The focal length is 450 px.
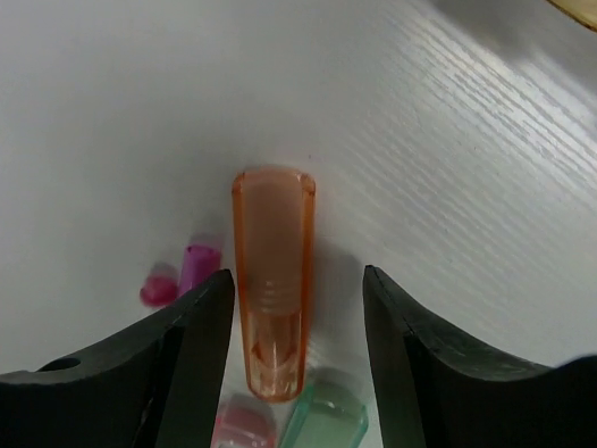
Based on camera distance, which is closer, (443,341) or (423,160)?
(443,341)

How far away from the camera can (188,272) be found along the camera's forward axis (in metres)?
0.16

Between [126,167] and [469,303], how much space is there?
0.13 meters

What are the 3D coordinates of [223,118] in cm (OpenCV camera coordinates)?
(-2.5, -3.5, 15.0)

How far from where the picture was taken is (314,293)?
161 mm

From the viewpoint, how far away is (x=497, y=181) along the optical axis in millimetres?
148

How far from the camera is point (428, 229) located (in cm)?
15.3

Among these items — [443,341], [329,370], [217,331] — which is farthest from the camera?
[329,370]

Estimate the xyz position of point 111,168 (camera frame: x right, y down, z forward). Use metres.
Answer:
(-0.064, -0.019, 0.156)

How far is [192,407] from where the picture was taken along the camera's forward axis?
98mm

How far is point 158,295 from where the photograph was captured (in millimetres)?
159

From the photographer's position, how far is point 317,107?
147 mm

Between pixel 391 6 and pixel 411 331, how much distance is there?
0.333 ft

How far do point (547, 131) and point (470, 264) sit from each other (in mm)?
51

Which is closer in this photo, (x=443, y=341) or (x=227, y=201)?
(x=443, y=341)

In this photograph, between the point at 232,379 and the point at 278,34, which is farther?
the point at 232,379

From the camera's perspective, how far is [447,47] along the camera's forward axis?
0.14 metres

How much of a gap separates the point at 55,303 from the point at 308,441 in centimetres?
10.8

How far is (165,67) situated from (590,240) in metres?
0.15

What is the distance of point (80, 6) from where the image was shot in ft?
0.47

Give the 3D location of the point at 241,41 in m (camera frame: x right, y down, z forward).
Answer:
(-0.018, -0.058, 0.144)

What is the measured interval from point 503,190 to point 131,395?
0.13 meters

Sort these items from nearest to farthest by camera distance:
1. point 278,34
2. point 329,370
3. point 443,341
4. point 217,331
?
point 443,341
point 217,331
point 278,34
point 329,370
